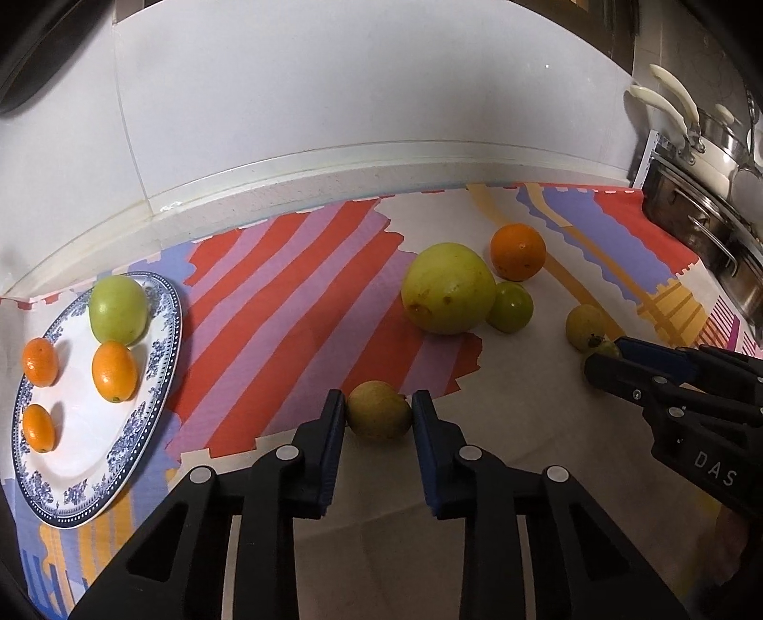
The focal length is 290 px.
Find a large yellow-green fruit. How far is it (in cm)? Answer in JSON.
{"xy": [448, 285], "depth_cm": 13.5}
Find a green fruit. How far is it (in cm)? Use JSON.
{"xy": [510, 315], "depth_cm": 15.3}
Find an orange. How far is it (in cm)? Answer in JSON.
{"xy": [518, 248], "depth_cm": 17.3}
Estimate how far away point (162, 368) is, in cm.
13.1
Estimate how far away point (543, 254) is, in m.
0.178
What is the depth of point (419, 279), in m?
0.140
